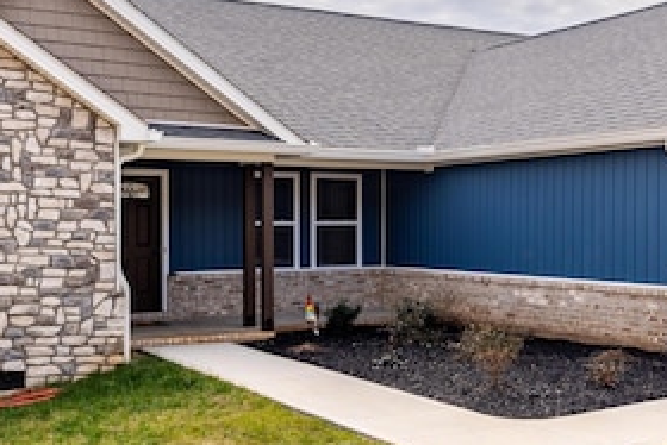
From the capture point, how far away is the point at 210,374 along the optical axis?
10923 mm

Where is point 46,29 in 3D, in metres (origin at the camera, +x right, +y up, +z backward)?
(-3.75, 2.52, -12.72)

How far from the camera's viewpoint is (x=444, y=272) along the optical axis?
16.0 meters

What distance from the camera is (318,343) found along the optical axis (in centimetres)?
1350

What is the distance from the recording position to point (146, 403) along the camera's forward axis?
9.82m

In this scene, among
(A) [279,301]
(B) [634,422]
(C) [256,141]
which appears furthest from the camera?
(A) [279,301]

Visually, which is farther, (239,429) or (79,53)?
(79,53)

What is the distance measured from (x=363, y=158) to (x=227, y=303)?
328 centimetres

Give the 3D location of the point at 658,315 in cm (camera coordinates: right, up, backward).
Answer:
(423, -121, -1211)

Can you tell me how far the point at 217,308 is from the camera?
1565cm

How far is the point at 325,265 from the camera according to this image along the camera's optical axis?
1674cm

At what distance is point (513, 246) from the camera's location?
14602 mm

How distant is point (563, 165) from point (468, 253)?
8.17 ft

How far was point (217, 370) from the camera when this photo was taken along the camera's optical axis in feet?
36.9

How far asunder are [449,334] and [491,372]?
4.26 meters

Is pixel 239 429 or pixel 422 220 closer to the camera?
pixel 239 429

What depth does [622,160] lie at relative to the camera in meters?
12.7

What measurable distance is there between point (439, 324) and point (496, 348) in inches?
189

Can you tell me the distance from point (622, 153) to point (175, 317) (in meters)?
7.33

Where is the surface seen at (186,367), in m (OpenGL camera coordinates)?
(-1.73, -1.73, -11.27)

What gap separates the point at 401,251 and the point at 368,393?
7300 mm

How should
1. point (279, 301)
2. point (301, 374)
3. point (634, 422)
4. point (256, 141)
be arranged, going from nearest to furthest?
point (634, 422) < point (301, 374) < point (256, 141) < point (279, 301)

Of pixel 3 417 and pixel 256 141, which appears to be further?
pixel 256 141
